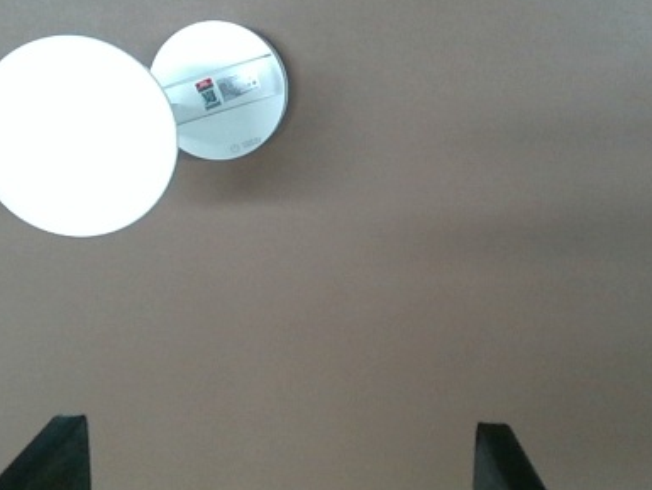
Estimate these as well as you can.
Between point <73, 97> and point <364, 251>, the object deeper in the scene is point <364, 251>.
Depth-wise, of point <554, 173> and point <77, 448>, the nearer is point <77, 448>.
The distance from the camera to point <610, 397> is 66 cm.
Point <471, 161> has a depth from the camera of 60 cm.
